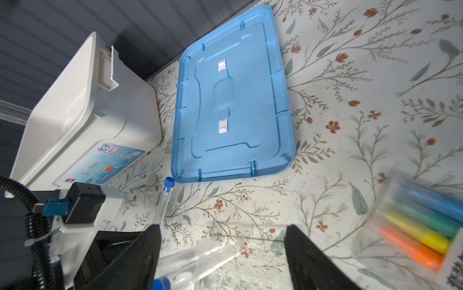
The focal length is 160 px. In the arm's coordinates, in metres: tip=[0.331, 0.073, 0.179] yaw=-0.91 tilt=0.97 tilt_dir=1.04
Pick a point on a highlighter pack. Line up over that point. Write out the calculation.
Highlighter pack: at (409, 241)
Spot straight below the gripper: (277, 222)
Gap right in the picture ~ 0.125 m
Gap up in the picture ~ -0.014 m
Picture right, in the arm's axes = (cos(yaw), sin(yaw)) = (cos(-0.91), sin(-0.91)) = (0.614, -0.790)
Picture up, in the arm's axes = (-sin(yaw), cos(yaw)) = (0.790, 0.614)
Move = gap right * picture right + gap up * picture up = 0.125 * (0.614, -0.790) + (-0.014) * (0.790, 0.614) = (0.066, -0.107) m
New position = tip + move = (0.331, 0.073) + (0.066, -0.107) = (0.397, -0.034) m
Distance to move = sqrt(0.066**2 + (-0.107)**2) = 0.126 m
Already lined up (within 0.02 m)? 0.126 >= 0.02, so no
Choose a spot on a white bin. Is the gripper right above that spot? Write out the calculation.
White bin: at (94, 126)
Spot straight below the gripper: (277, 222)
Gap right in the picture ~ -0.255 m
Gap up in the picture ~ 0.141 m
Picture right, in the arm's axes = (cos(yaw), sin(yaw)) = (cos(-0.91), sin(-0.91)) = (0.614, -0.790)
Picture up, in the arm's axes = (-sin(yaw), cos(yaw)) = (0.790, 0.614)
Move = gap right * picture right + gap up * picture up = -0.255 * (0.614, -0.790) + 0.141 * (0.790, 0.614) = (-0.045, 0.288) m
New position = tip + move = (0.331, 0.073) + (-0.045, 0.288) = (0.286, 0.361) m
Distance to move = sqrt((-0.045)**2 + 0.288**2) = 0.291 m
Lined up (within 0.02 m)? 0.291 >= 0.02, so no
